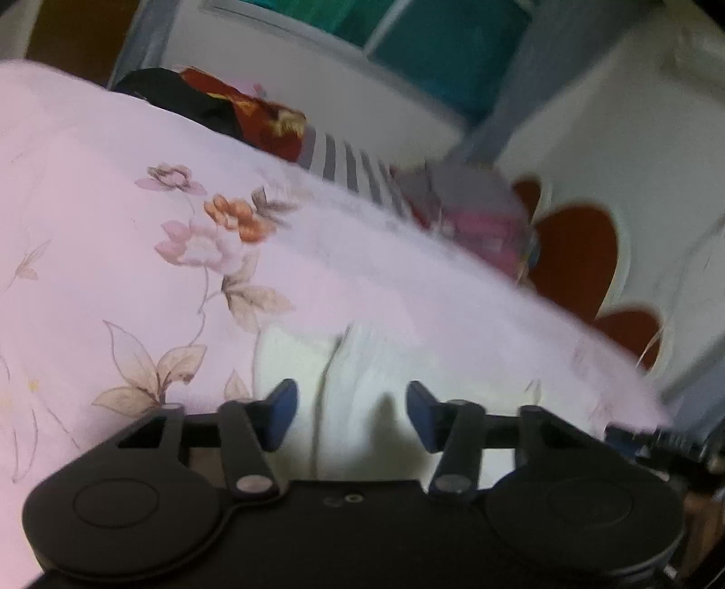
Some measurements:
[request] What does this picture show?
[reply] A black gripper is over a bed with a pink floral sheet and a pale piece of cloth on it, with other fabrics and a bag near the far edge by a window.
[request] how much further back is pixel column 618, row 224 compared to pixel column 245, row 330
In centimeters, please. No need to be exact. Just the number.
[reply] 92
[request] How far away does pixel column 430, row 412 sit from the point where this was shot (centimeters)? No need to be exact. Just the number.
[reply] 12
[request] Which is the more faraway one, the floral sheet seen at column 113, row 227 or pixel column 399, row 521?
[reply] floral sheet seen at column 113, row 227
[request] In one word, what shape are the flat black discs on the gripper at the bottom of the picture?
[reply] Round
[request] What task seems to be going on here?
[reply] The gripper seems to be handling or folding a pale cloth on the bed.
